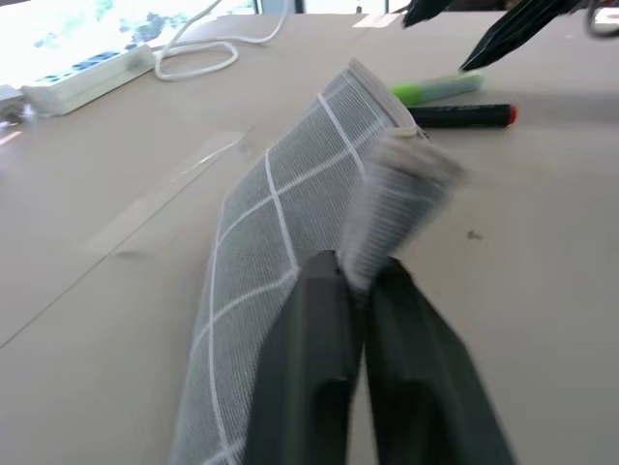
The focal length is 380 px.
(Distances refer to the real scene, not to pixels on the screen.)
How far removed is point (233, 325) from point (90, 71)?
474 mm

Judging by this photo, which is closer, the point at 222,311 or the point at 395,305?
the point at 395,305

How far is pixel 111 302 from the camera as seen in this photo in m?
0.21

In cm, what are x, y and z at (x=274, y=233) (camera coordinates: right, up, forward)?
(-1.4, 0.0, 14.5)

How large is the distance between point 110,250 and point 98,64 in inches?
13.80

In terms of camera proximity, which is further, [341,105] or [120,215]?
[120,215]

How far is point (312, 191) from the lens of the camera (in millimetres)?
143

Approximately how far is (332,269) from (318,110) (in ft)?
0.34

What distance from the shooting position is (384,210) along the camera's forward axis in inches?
2.76

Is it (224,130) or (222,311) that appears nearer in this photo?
(222,311)

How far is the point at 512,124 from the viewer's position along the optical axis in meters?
0.30

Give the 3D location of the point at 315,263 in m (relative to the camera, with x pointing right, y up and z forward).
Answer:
(0.001, -0.006, 0.078)

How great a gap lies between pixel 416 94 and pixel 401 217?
1.043ft

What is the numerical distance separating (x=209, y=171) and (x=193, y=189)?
0.077 ft

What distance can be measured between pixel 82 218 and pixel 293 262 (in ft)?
0.71

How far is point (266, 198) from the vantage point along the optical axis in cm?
16.0

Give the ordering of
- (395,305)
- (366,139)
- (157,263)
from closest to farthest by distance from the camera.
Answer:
(395,305), (366,139), (157,263)

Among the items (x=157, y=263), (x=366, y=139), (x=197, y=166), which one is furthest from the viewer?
(x=197, y=166)

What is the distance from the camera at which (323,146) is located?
0.490 feet

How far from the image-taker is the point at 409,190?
6.8 centimetres

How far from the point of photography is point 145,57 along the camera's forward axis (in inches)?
20.86

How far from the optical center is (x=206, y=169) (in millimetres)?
306

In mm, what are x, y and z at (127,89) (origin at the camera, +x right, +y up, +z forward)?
(-235, 184, 480)
